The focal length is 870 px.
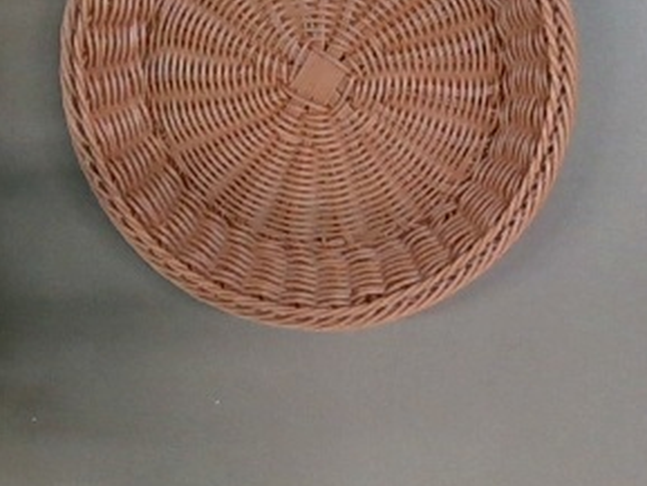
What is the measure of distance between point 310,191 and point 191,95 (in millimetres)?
95

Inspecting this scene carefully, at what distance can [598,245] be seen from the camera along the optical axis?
0.557 m

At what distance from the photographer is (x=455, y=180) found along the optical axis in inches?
21.22

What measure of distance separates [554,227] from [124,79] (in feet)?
0.936

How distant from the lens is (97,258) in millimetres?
593

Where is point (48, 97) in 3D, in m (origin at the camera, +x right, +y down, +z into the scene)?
(-0.177, -0.093, 0.565)

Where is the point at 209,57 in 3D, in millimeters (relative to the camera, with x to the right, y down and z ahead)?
(-70, -114, 537)

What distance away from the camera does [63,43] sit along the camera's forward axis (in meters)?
0.507

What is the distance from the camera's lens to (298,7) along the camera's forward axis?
1.706 ft

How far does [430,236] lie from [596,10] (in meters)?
0.169

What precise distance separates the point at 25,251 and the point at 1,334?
2.58 inches

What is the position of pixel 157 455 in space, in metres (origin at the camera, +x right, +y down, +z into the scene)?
(-0.120, 0.154, 0.630)

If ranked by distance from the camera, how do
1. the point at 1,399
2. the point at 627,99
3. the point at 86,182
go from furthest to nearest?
the point at 1,399 → the point at 86,182 → the point at 627,99

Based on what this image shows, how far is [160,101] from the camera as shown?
0.548 metres

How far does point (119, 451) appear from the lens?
632 millimetres

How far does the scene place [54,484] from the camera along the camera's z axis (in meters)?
0.644

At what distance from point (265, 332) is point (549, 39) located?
0.268 meters

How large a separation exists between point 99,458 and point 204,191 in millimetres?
222

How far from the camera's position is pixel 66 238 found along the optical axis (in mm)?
591

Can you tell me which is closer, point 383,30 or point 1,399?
point 383,30

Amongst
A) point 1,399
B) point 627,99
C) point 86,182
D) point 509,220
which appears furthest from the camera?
point 1,399

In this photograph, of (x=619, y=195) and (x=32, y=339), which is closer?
(x=619, y=195)

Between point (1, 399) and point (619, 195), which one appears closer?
point (619, 195)
